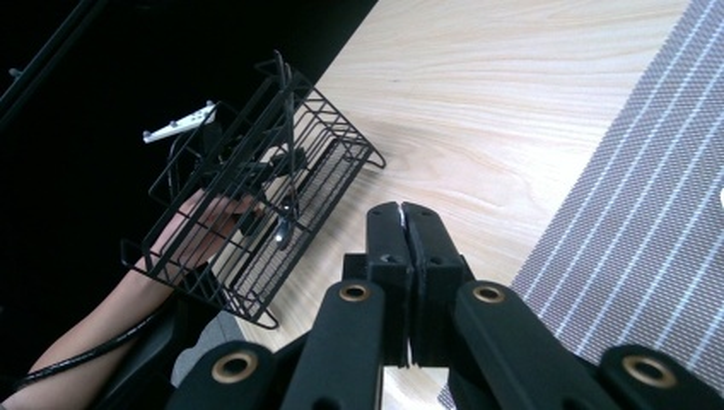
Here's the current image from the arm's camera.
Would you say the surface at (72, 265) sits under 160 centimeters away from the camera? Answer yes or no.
Yes.

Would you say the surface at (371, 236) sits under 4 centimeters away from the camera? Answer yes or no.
No.

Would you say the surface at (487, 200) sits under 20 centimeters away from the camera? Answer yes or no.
No.

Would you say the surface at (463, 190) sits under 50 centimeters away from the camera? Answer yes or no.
Yes.

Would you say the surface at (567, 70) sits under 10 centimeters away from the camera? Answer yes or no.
No.

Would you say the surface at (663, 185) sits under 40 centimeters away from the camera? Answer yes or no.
Yes.

